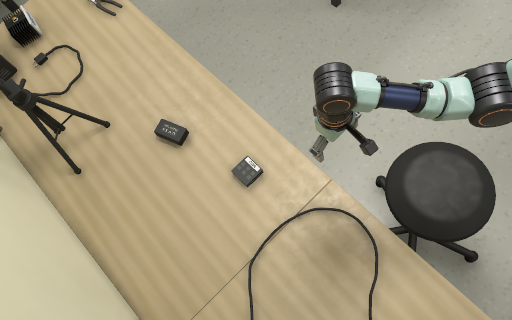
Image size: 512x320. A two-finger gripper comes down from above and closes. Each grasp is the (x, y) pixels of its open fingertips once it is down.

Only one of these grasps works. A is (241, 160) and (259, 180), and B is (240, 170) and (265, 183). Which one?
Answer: A

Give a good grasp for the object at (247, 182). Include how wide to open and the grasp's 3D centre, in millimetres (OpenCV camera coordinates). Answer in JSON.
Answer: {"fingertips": [[237, 182], [258, 162]], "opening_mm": 90, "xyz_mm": [-25, 38, 1382]}

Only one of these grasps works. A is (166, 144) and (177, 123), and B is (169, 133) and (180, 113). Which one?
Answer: A

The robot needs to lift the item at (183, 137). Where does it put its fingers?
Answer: [[167, 143], [178, 124]]

